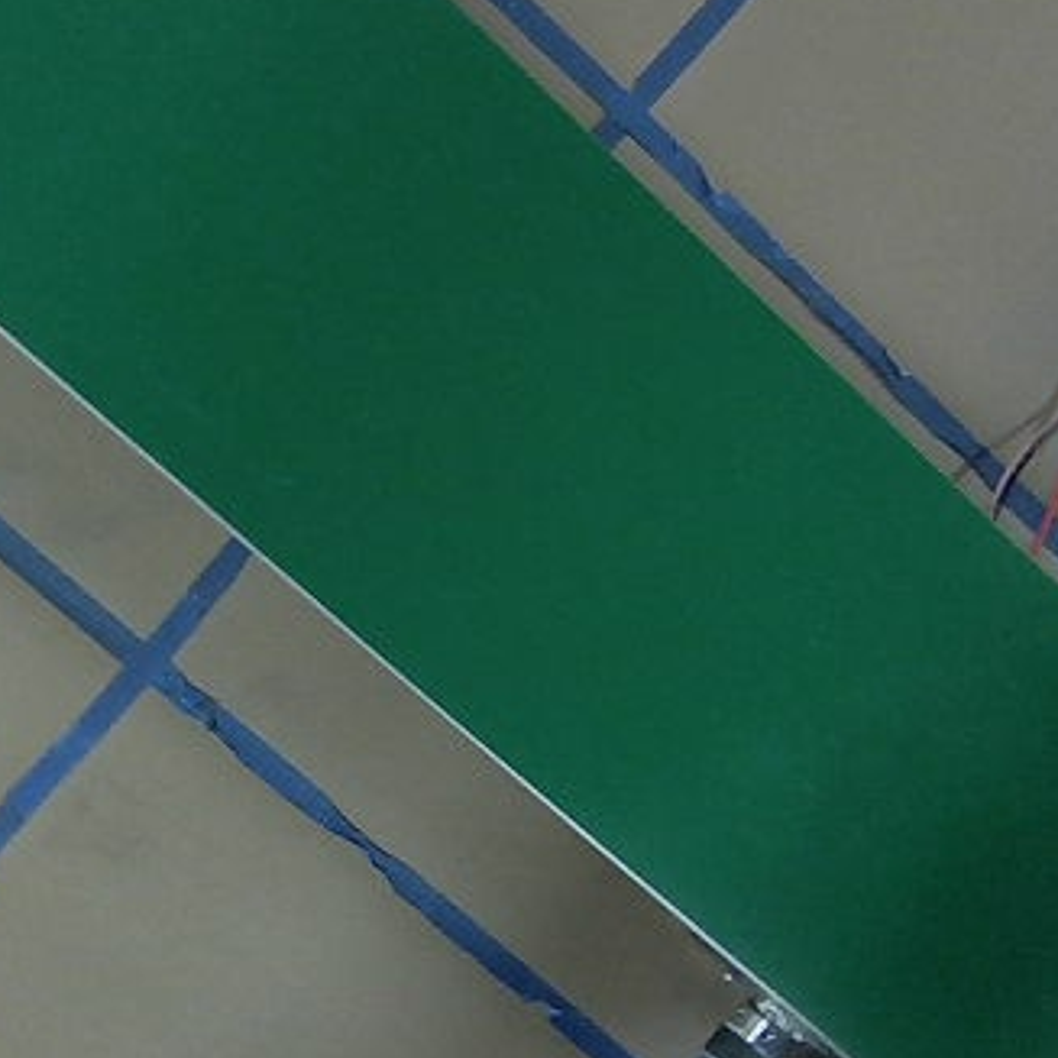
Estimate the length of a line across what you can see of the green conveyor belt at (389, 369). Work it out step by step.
Actual span ≈ 14.3 cm
Opposite edges: (248, 533), (587, 143)
Apparent span = √((587 − 248)² + (533 − 143)²) = 517 px
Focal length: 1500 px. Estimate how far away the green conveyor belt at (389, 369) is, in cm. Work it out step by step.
Depth = focal length × actual span / apparent span = 1500 × 14.3 / 517 = 41.5 cm
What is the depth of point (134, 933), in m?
0.486
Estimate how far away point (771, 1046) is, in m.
0.468
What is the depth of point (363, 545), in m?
0.414
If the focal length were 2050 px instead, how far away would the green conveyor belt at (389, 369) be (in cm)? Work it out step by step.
Depth = focal length × actual span / apparent span = 2050 × 14.3 / 517 = 56.7 cm
